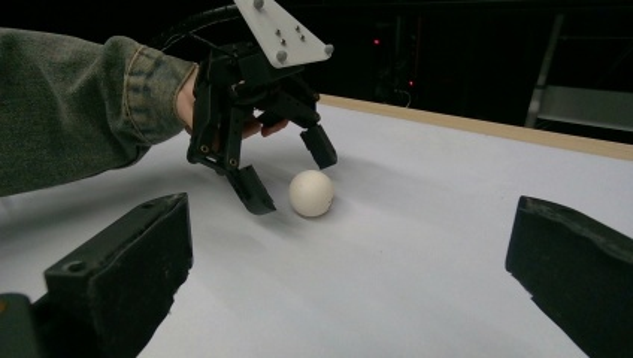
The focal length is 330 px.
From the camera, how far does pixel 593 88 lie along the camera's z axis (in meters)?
1.47

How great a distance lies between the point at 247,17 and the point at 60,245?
10.01 inches

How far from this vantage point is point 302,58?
22.9 centimetres

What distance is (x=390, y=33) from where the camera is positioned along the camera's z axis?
61.13 inches

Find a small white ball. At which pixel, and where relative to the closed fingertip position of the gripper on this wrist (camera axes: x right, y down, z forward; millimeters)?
(311, 193), offset (-13, 5, 153)

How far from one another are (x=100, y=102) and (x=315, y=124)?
0.613 feet

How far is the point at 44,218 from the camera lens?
0.32m

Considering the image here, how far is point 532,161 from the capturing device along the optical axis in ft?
1.10

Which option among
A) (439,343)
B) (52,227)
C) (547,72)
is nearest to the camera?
(439,343)

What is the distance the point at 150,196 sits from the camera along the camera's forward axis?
340 millimetres

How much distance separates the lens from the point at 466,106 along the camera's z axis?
150.2cm

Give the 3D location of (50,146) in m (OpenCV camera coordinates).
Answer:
(-0.216, -0.026, 0.261)

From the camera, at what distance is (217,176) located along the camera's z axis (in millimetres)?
363

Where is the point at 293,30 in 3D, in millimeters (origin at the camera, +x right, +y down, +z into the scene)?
(-16, -105, 230)

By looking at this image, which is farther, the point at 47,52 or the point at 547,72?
the point at 547,72

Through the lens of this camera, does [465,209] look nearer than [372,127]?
Yes

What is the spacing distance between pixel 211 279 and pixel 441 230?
7.13 inches

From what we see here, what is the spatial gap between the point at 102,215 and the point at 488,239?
350mm
